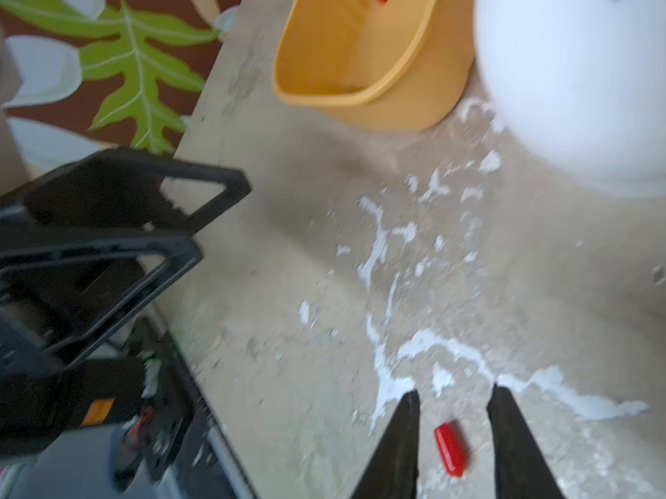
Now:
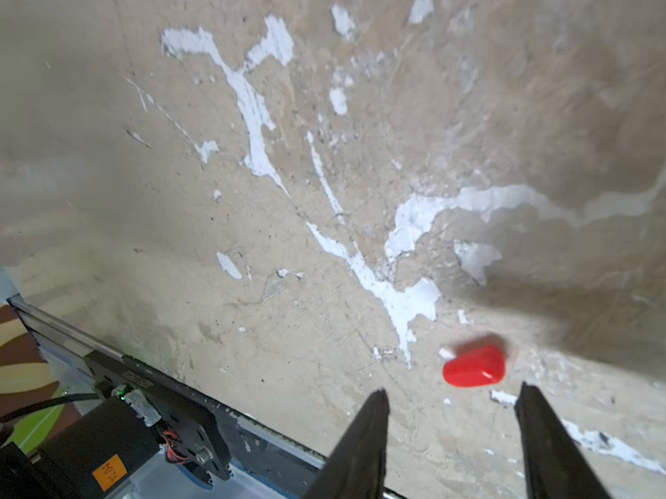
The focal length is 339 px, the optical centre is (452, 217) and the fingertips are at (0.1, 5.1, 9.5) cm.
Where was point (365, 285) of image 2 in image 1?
[376, 365]
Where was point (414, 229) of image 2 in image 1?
[419, 347]
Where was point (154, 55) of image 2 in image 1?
[351, 201]
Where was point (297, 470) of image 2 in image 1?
out of view
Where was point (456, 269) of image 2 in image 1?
[428, 380]
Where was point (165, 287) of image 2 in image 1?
[250, 302]
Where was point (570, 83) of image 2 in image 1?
[509, 318]
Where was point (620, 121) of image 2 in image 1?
[522, 344]
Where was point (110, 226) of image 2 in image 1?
[251, 251]
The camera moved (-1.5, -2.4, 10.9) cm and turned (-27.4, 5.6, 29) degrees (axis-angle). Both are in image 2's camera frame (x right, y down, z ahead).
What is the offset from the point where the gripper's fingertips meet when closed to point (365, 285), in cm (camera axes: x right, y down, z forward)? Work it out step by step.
In image 1: (376, 365)
Lens distortion: small, but non-square pixels can throw off triangulation
Depth by eye ≈ 13.7 cm
Right of the camera = (x - centre x) × depth / focal length = (365 - 452) × 13.7 / 339 = -3.5 cm
Down from the camera = (y - centre y) × depth / focal length = (285 - 217) × 13.7 / 339 = 2.7 cm
From the fingertips = (right, down, depth) - fingertips = (-3.5, 2.7, 13.7) - (0.1, 5.1, 9.5) = (-3.6, -2.4, 4.2) cm
Between the fingers? no
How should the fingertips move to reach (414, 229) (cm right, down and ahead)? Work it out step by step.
In image 1: (419, 347)
Lens distortion: small, but non-square pixels can throw off triangulation
Depth by eye ≈ 11.6 cm
Right of the camera = (x - centre x) × depth / focal length = (414 - 452) × 11.6 / 339 = -1.3 cm
Down from the camera = (y - centre y) × depth / focal length = (229 - 217) × 11.6 / 339 = 0.4 cm
From the fingertips = (right, down, depth) - fingertips = (-1.3, 0.4, 11.6) - (0.1, 5.1, 9.5) = (-1.4, -4.7, 2.1) cm
Between the fingers? no
